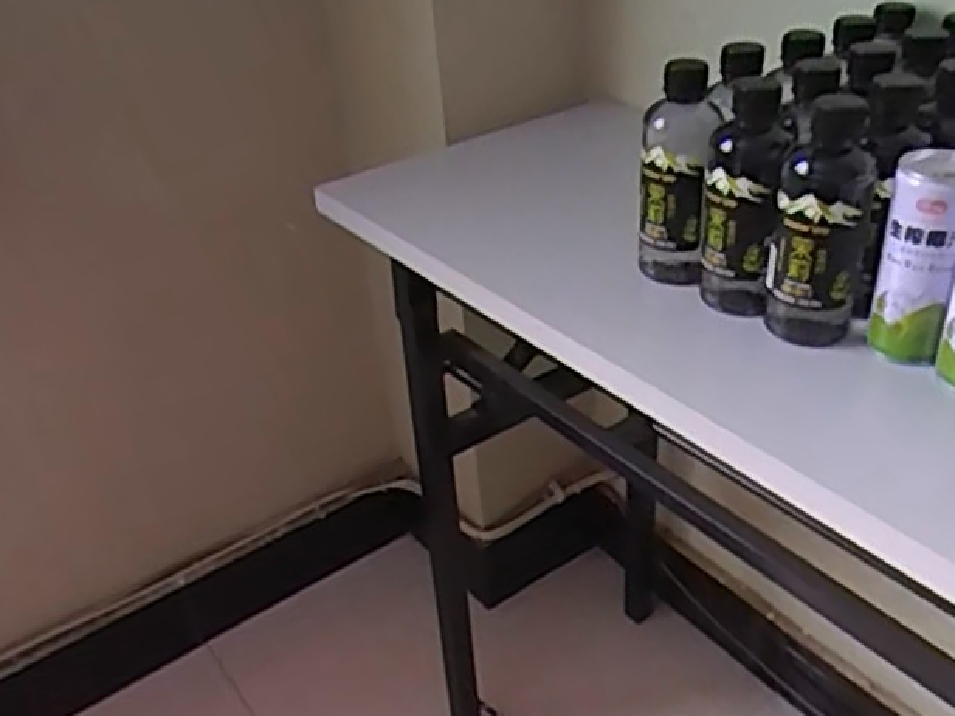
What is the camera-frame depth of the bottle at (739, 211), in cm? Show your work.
Edge pixels: (761, 77), (722, 312)
Real size across the view ≈ 17.3 cm
Size in pixels = √((761 - 722)² + (312 - 77)²) = 238 px
Focal length ≈ 960 px
Depth = focal length × real size / size in pixels = 960 × 17.3 / 238 = 69.8 cm
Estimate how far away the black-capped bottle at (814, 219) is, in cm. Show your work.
Edge pixels: (840, 92), (804, 346)
Real size across the view ≈ 17.4 cm
Size in pixels = √((840 - 804)² + (346 - 92)²) = 257 px
Depth = focal length × real size / size in pixels = 960 × 17.4 / 257 = 65.0 cm
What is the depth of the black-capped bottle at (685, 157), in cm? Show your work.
Edge pixels: (694, 58), (657, 282)
Real size across the view ≈ 17.5 cm
Size in pixels = √((694 - 657)² + (282 - 58)²) = 227 px
Depth = focal length × real size / size in pixels = 960 × 17.5 / 227 = 74.0 cm
